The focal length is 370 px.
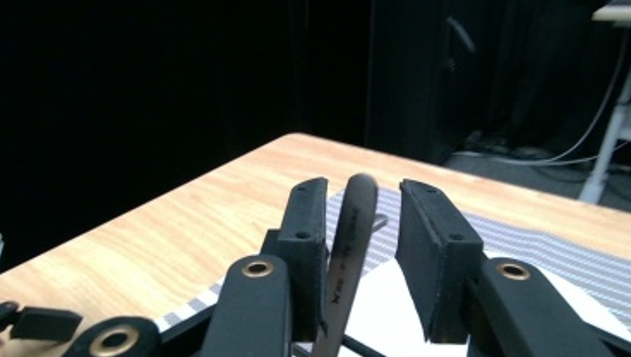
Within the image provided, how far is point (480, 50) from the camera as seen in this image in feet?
5.826

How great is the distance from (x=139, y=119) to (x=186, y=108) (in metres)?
0.161

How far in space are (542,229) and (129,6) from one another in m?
1.180

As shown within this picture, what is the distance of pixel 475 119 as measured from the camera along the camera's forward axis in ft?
6.570

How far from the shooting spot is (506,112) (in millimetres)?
1965

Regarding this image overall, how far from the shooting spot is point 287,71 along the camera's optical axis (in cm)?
147.3

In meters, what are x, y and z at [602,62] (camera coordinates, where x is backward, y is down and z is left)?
(-1.539, -0.496, -1.230)

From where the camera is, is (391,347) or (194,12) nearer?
(391,347)

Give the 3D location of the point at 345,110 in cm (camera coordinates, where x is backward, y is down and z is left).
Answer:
(-154.2, -27.9, -12.5)

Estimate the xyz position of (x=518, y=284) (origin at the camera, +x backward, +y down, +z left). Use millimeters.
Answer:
(-65, 19, -37)

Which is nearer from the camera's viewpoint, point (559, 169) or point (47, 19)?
point (47, 19)

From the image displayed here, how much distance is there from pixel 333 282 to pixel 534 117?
2.080 metres

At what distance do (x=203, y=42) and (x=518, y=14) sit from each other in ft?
4.818

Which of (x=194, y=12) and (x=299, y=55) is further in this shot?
(x=299, y=55)

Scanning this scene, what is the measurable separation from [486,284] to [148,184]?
134.5 centimetres

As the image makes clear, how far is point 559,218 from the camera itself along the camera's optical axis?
39.0 cm

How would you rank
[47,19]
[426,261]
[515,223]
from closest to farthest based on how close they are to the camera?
[426,261], [515,223], [47,19]

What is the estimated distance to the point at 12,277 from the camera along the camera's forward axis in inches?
14.90

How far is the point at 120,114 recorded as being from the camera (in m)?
1.152

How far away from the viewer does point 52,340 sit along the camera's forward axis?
0.291 m

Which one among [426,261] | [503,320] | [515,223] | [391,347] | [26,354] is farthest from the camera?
[515,223]

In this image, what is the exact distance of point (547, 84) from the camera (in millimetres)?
1729

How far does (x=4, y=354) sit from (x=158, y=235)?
15.9 cm
